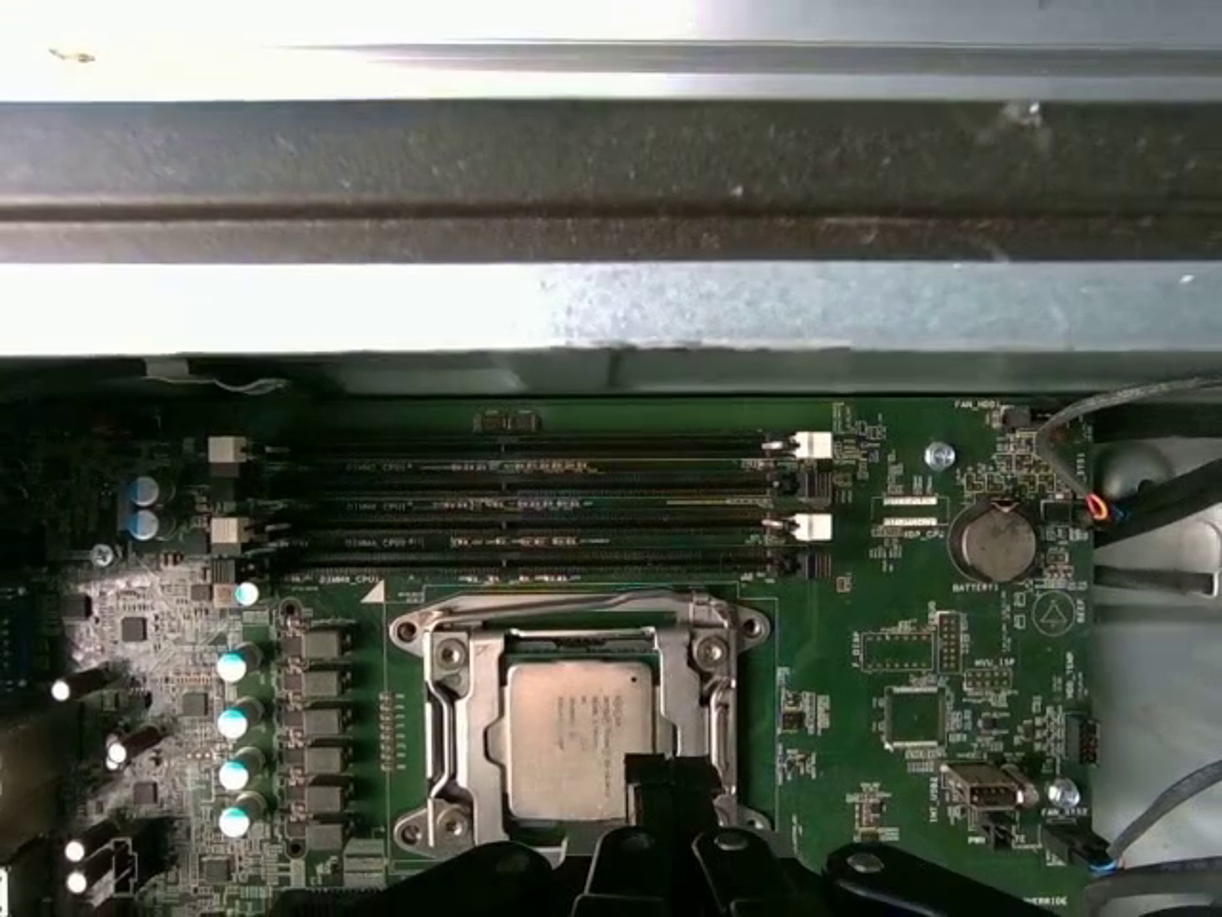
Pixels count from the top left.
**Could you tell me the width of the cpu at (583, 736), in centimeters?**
4.5cm

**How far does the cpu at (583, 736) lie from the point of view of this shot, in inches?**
7.8in

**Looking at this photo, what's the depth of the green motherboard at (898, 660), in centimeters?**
20.8cm

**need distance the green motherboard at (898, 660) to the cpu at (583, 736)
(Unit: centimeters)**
8.9cm

